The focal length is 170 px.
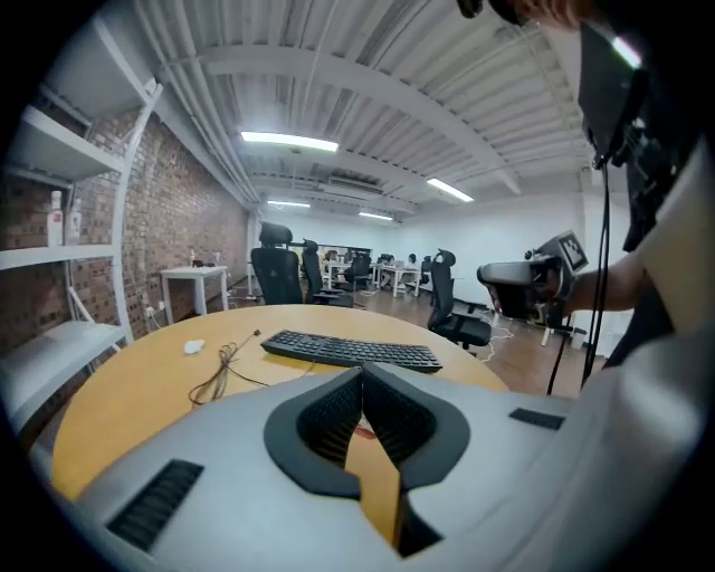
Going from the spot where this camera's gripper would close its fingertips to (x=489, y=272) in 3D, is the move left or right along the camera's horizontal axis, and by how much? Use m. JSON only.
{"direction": "right", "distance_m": 0.181}

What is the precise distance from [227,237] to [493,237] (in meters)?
5.68

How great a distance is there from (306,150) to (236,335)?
2951 millimetres

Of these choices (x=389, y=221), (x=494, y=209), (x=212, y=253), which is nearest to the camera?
(x=212, y=253)

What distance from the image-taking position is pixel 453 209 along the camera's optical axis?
379.9 centimetres

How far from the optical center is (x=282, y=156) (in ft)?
7.46

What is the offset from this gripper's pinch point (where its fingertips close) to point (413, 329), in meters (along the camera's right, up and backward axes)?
(0.203, -0.112, -0.502)

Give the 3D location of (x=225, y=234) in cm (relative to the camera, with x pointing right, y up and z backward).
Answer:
(-271.3, 105.2, -284.3)

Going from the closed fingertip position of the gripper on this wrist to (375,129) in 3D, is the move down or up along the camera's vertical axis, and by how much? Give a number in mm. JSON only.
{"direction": "up", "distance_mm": 2275}

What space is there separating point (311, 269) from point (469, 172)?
3486 mm

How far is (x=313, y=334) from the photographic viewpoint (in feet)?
1.58

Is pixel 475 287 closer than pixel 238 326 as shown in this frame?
No

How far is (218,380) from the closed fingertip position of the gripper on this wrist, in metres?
0.34

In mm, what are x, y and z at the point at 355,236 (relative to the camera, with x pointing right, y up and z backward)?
(-67, 1416, -4729)

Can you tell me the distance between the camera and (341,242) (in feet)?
15.31

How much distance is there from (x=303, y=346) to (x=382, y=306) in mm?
2895

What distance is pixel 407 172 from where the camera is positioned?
2.94 meters

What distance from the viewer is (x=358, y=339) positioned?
510 mm

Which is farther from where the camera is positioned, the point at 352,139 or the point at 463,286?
the point at 463,286

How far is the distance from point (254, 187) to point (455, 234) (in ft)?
16.32

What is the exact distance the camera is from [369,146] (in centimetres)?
232.5

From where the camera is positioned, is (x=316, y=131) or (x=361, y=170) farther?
(x=361, y=170)

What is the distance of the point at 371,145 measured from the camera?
7.506ft

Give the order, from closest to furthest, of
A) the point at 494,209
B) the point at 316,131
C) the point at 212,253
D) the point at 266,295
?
the point at 266,295 < the point at 316,131 < the point at 212,253 < the point at 494,209

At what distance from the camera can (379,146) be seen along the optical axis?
2.30m

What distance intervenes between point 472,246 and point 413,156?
2.36 m

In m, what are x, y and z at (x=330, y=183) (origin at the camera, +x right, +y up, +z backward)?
(-0.586, 2.132, -3.193)
